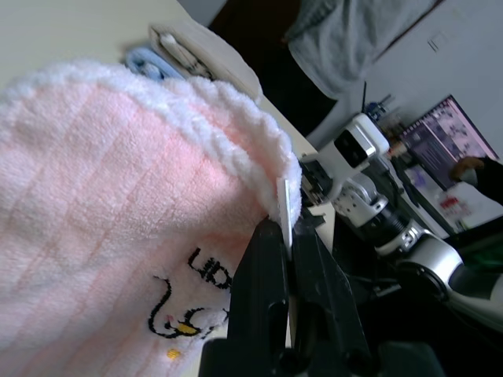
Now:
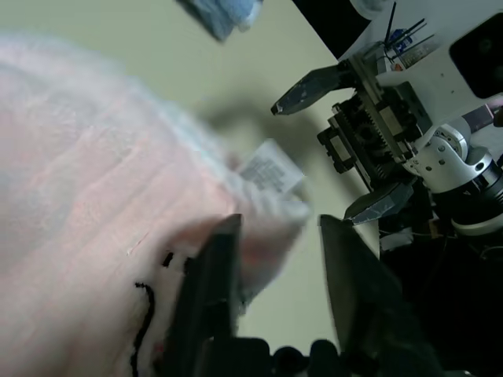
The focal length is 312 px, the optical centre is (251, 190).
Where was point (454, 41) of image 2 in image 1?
[335, 139]
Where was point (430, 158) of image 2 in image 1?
[347, 203]
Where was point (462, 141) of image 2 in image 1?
[364, 191]
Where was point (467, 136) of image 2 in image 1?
[369, 187]
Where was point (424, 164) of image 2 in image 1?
[345, 207]
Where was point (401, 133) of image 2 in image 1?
[313, 189]
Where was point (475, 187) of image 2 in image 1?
[378, 220]
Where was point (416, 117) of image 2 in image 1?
[318, 179]
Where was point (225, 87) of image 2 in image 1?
hidden
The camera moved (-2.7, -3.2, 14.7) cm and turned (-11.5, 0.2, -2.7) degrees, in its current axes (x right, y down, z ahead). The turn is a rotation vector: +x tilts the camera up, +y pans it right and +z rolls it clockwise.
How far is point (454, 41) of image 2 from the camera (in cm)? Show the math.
Same point in image 1: (335, 139)
Lens distortion: small
Without the rotation = (335, 139) rotated by (11.5, -0.2, 2.7) degrees = (342, 76)
Disparity in x = 342 - 454 = -112 px
Pixels from centre = 342 - 251 = 91 px
Depth = (focal length * move right - pixels from centre * move ahead) / disparity = (312 * (-2.7) - 91 * 14.7) / (-112) = (-842.4 - 1337.7) / (-112) = -2180.1 / (-112) = 19.5 cm
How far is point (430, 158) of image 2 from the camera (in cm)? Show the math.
Same point in image 1: (347, 203)
Lens distortion: small
Without the rotation = (347, 203) rotated by (11.5, -0.2, 2.7) degrees = (348, 145)
Disparity in x = 348 - 430 = -82 px
Pixels from centre = 348 - 251 = 97 px
Depth = (focal length * move right - pixels from centre * move ahead) / disparity = (312 * (-2.7) - 97 * 14.7) / (-82) = (-842.4 - 1425.9) / (-82) = -2268.3 / (-82) = 27.7 cm
